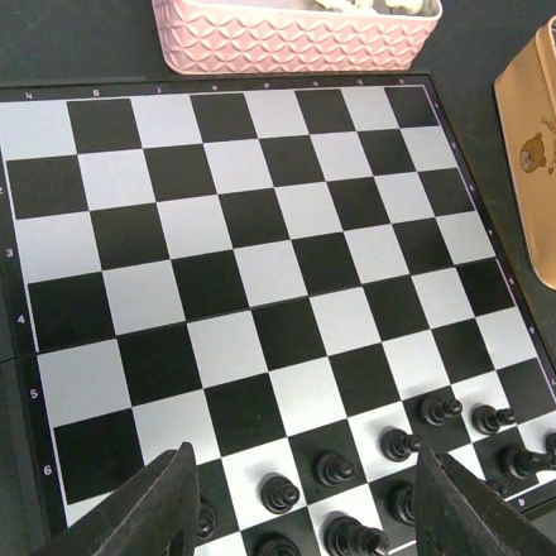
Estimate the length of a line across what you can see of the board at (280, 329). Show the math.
Actual size ≈ 27.4 cm
Opposite edges: (3, 365), (522, 299)
Size in the image = √((522 − 3)² + (365 − 299)²) = 523 px
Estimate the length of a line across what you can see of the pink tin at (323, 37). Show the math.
Actual size ≈ 16.6 cm
Opposite edges: (161, 37), (427, 37)
Size in the image = 427 − 161 = 266 px
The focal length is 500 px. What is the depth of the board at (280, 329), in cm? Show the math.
Depth = focal length × actual size / size in the image = 500 × 27.4 / 523 = 26.2 cm
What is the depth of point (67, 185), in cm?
23.6
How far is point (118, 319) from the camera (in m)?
0.22
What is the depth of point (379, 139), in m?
0.30
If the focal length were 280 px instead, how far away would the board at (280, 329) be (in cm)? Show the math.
Depth = focal length × actual size / size in the image = 280 × 27.4 / 523 = 14.7 cm
